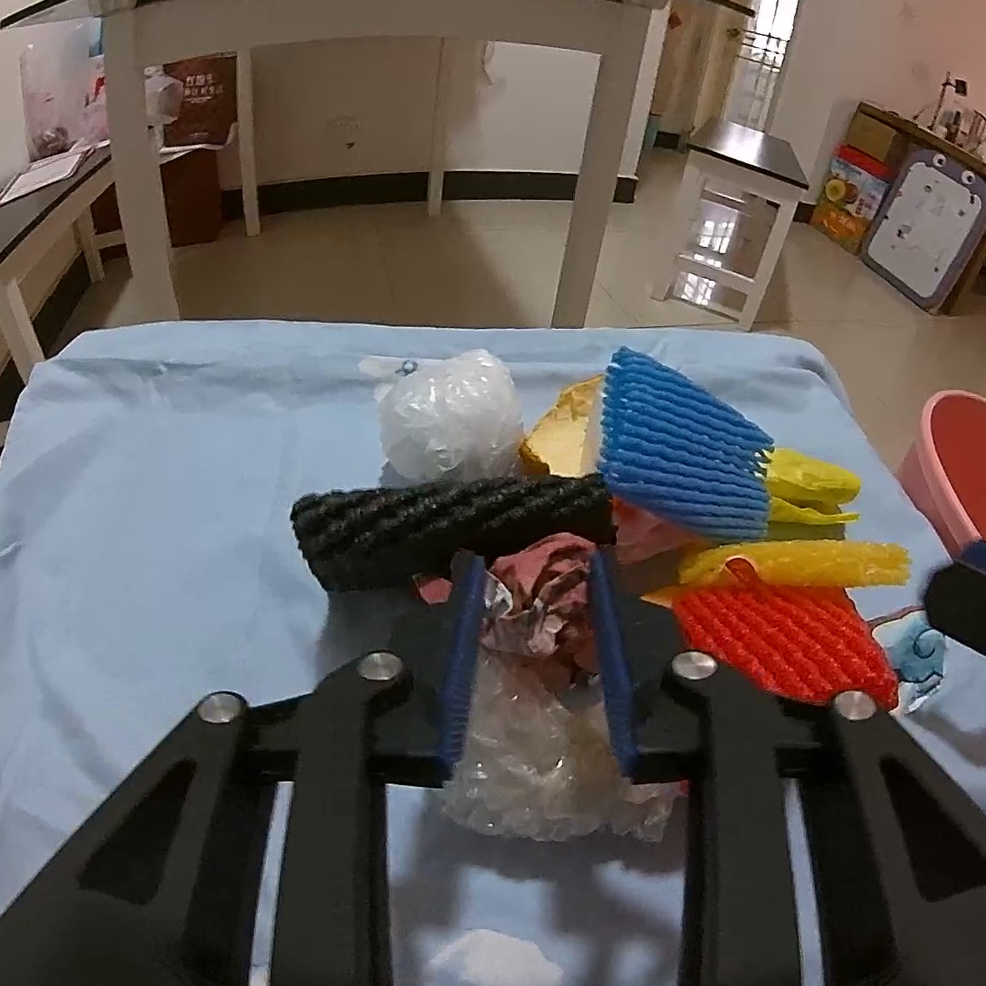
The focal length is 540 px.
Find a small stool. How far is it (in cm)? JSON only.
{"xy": [740, 156], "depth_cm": 115.9}
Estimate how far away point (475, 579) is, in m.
0.107
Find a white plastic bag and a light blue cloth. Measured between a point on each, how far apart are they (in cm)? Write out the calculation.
White plastic bag: at (448, 421), depth ≈ 19.9 cm
Light blue cloth: at (124, 574), depth ≈ 16.8 cm
Gap across the image ≈ 15.2 cm
Depth gap = 19.9 - 16.8 = 3.1 cm
Distance = sqrt(gap across the image^2 + depth gap^2) = sqrt(15.2^2 + 3.1^2) = 15.5 cm
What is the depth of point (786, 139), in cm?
230.8
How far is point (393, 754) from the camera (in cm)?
6.1
